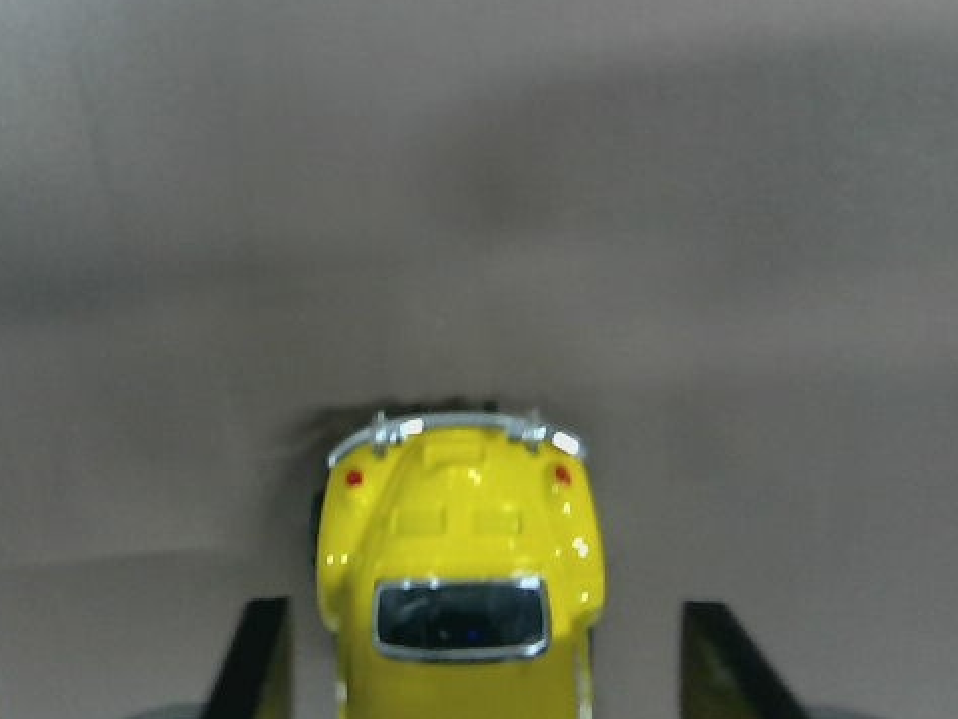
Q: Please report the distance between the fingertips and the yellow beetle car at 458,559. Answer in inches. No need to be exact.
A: 1 inch from the fingertips.
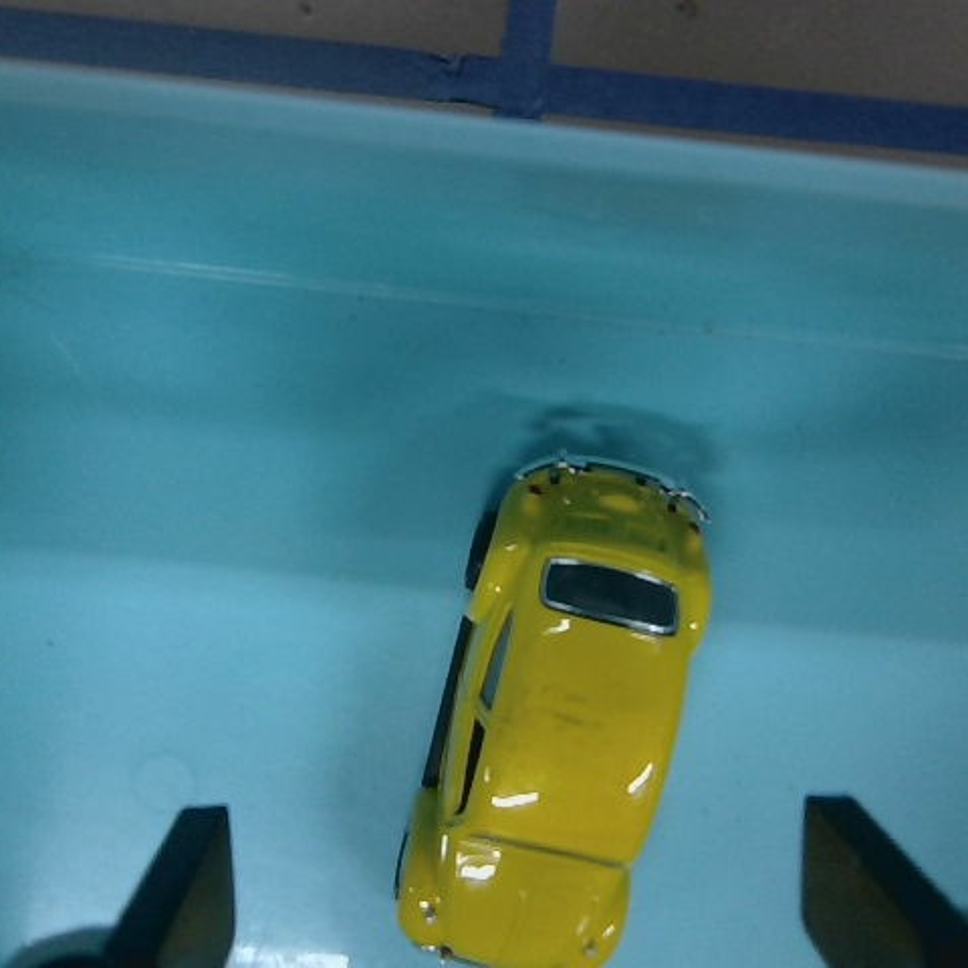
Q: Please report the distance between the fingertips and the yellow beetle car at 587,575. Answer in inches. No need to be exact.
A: 2 inches from the fingertips.
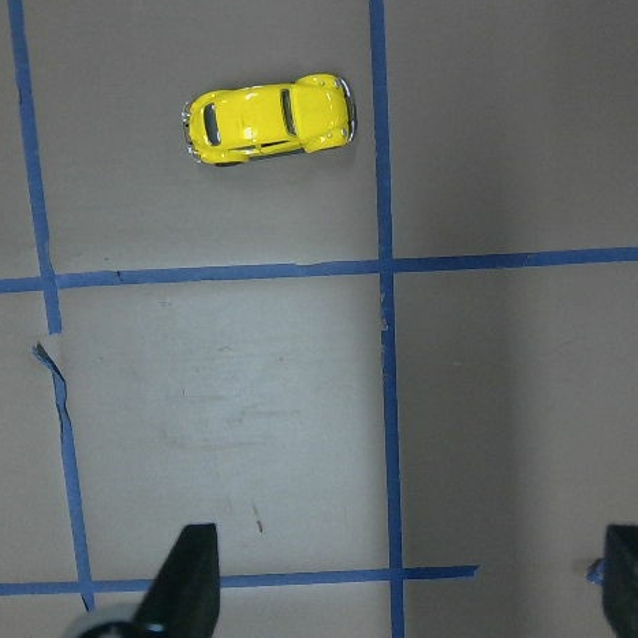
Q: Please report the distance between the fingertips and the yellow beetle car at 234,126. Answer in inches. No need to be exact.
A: 12 inches from the fingertips.
